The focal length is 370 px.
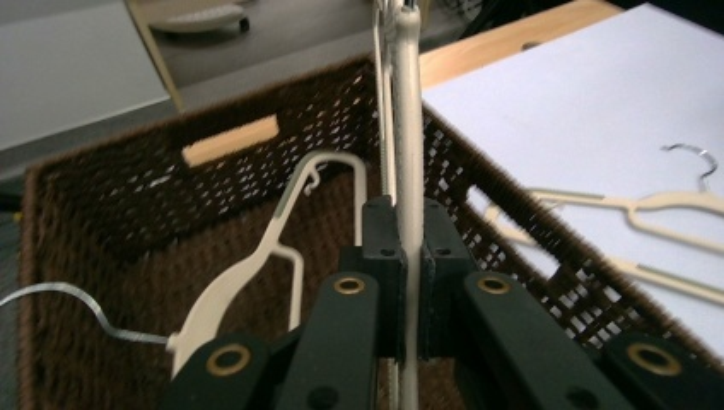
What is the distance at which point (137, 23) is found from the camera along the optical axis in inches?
44.53

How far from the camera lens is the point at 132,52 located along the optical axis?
1163 mm

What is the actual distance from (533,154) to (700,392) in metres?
0.398

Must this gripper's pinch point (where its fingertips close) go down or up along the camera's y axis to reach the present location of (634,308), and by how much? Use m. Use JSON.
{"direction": "down", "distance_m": 0.045}

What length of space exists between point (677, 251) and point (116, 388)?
1.498ft

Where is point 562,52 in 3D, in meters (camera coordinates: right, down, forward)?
(0.301, -0.227, 0.547)

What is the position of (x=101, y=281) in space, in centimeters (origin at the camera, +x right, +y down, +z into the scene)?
(-18.3, 5.4, 25.8)

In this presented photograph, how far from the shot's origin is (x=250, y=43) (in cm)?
167.8

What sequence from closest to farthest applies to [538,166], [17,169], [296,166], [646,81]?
[296,166], [538,166], [646,81], [17,169]

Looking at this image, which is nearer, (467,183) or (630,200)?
(467,183)

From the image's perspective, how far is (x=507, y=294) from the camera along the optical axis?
0.070 meters

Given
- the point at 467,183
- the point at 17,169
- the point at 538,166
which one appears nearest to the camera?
the point at 467,183

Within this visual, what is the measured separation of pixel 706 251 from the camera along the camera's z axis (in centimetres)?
33.5

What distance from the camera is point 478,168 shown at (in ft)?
0.794

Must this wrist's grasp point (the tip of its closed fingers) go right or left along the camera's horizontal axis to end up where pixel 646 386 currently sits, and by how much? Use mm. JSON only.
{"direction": "right", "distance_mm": 30}

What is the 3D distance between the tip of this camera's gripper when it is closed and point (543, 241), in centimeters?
14.3

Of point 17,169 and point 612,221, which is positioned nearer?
point 612,221

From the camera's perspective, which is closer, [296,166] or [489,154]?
[296,166]

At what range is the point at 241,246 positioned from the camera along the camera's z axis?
1.067ft

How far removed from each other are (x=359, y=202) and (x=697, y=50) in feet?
1.967

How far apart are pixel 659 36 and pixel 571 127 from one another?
314 millimetres

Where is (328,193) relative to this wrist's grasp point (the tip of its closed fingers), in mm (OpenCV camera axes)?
(-42, -17, 250)

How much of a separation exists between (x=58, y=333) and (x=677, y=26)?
87.0cm

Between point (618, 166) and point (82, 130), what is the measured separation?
146.7 centimetres

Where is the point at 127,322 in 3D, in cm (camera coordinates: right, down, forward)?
(-17.6, 8.9, 27.7)

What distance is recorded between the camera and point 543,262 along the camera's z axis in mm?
326

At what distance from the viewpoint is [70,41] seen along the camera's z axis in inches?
41.28
